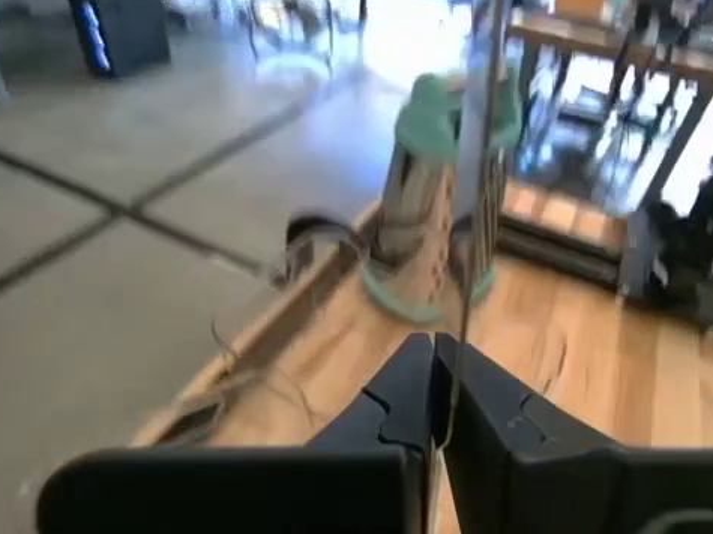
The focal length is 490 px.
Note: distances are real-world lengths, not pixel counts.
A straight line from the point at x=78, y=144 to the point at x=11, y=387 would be 1.46 m long.
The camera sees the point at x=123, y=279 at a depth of 1.78 m.
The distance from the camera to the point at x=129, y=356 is 1.52 m.
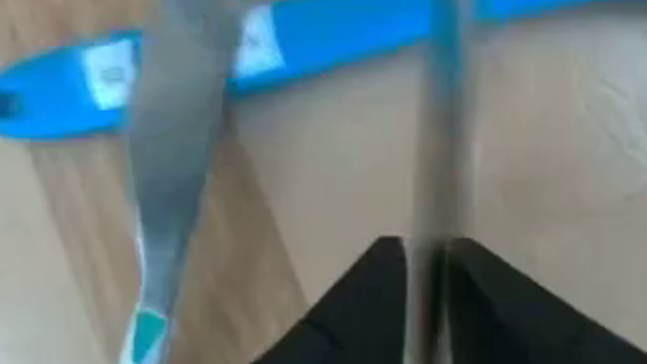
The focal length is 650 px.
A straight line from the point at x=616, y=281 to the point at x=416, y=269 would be 0.04 m long.
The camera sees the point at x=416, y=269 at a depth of 0.12 m.
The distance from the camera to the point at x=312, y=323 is 0.07 m.
